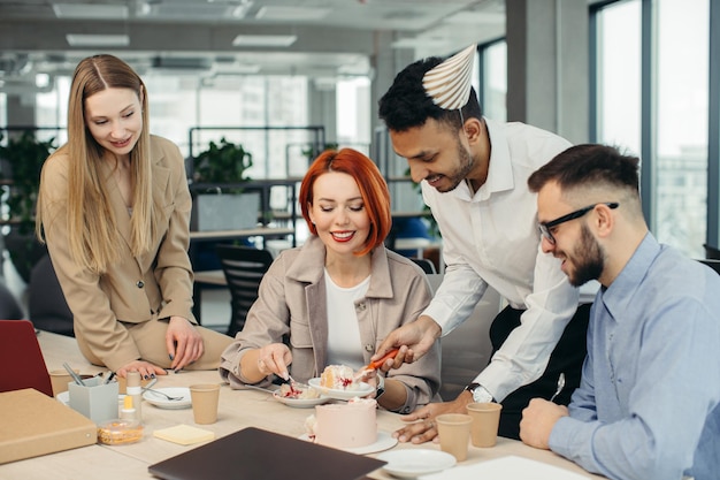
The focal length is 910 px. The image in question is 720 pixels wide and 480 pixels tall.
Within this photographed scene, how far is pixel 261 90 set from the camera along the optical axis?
884cm

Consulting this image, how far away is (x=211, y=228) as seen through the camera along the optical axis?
643 centimetres

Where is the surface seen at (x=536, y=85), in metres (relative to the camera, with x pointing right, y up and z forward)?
(1.46, 1.27, 7.49)

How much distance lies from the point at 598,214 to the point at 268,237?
5338 millimetres

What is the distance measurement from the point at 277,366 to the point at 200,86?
22.2 ft

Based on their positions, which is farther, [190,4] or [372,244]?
[190,4]

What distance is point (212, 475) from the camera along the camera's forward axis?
1569mm

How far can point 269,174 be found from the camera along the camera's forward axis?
8.76 meters

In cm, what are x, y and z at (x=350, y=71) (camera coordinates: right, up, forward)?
(-10, 165, 889)

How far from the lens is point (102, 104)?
266cm

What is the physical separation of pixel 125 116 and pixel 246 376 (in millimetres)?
894

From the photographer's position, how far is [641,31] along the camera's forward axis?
8781 mm

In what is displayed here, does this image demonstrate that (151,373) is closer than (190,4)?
Yes

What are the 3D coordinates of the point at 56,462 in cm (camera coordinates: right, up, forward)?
(-58, -43, 174)

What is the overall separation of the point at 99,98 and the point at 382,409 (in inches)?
49.1

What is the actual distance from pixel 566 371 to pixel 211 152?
14.4 ft

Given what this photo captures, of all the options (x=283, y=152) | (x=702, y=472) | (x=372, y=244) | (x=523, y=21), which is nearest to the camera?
(x=702, y=472)

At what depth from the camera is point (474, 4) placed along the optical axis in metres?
8.98

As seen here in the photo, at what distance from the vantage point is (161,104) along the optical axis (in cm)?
854

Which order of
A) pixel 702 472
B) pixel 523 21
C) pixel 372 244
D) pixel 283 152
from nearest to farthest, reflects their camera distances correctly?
pixel 702 472 < pixel 372 244 < pixel 523 21 < pixel 283 152

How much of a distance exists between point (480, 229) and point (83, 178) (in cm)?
117

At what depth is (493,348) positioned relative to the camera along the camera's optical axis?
281 centimetres

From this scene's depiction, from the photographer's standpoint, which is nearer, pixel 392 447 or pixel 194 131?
pixel 392 447
